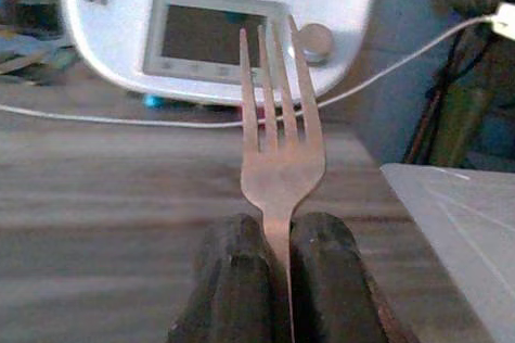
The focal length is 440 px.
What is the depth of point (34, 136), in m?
0.343
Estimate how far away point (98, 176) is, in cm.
29.8
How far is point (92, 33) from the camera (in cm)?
39.3
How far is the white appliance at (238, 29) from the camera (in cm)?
40.0
